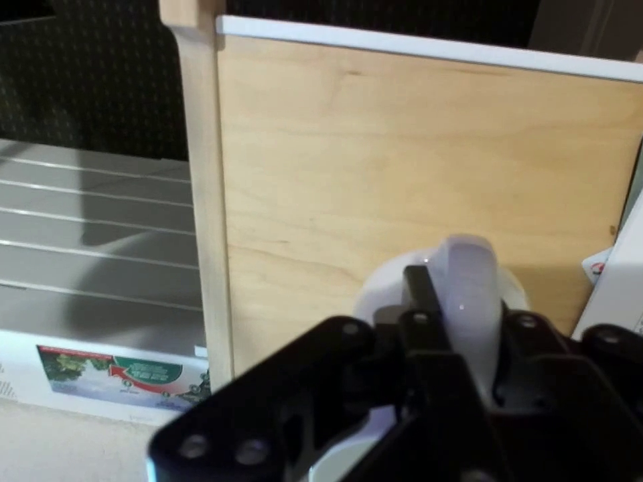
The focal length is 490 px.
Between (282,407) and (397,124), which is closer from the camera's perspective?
(282,407)

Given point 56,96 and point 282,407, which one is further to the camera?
point 56,96

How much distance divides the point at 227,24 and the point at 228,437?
8.89 inches

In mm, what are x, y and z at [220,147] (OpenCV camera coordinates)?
(-59, -55, 296)

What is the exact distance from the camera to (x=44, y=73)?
1.121 metres

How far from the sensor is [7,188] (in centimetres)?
84.4

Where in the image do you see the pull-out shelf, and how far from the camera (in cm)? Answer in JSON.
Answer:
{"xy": [417, 147], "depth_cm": 27.6}

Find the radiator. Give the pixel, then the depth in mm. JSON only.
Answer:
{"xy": [49, 247], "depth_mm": 714}

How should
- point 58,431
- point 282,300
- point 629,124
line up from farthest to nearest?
point 58,431
point 282,300
point 629,124

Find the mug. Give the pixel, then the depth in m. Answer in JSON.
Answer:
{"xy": [474, 285], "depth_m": 0.137}

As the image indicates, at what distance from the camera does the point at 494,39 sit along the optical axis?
89.2cm

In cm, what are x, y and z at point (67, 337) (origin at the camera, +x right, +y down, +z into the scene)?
(-27.9, 10.7, 57.0)

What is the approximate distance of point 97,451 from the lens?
591mm

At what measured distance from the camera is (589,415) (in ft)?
0.269

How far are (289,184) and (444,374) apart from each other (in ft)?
0.724

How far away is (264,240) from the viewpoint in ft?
1.076

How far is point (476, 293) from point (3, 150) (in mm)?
1054

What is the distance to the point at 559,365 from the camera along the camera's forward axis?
0.097 metres

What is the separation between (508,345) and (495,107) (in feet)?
0.578

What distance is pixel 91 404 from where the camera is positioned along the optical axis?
617 millimetres
